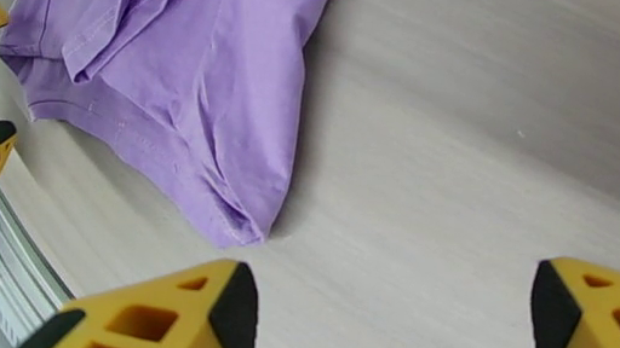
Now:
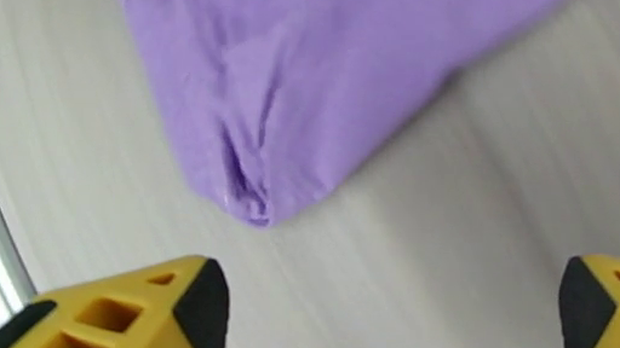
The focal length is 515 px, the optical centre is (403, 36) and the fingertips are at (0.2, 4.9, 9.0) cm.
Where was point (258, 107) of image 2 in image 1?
[207, 147]
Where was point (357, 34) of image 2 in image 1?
[240, 50]
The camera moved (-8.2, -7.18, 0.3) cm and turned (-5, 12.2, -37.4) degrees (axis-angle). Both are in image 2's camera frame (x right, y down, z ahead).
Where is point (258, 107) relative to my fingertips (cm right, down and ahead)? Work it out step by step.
Same point in image 1: (207, 147)
Lens distortion: too large to triangulate
Estimated depth ≈ 19.6 cm
Right of the camera ≈ -5.7 cm
Down from the camera ≈ 2.8 cm
Offset = (right, down, depth) - fingertips = (-5.7, 2.8, 19.6) - (0.2, 4.9, 9.0) = (-5.9, -2.1, 10.6) cm
Would closing now pinch that exact spot? no
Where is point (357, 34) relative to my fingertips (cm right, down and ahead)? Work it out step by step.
Same point in image 1: (240, 50)
Lens distortion: small
With the camera's turn undone = (240, 50) rotated by (5, -12.2, 37.4) degrees = (158, -143)
Shift in x = 158 - 357 = -199 px
Pixels from centre = 158 - 403 = -245 px
Depth = (focal length · move right - pixels from centre · move ahead) / shift = (515 · (-8.2) - (-245) · 0.3) / (-199) = (-4223 - (-73.5)) / (-199) = -4149.5 / (-199) = 20.9 cm
Right of the camera = (x - centre x) · depth / focal length = (357 - 403) · 20.9 / 515 = -1.9 cm
Down from the camera = (y - centre y) · depth / focal length = (34 - 36) · 20.9 / 515 = -0.1 cm
Offset = (right, down, depth) - fingertips = (-1.9, -0.1, 20.9) - (0.2, 4.9, 9.0) = (-2.1, -5.0, 11.9) cm
Would closing now pinch that exact spot? no
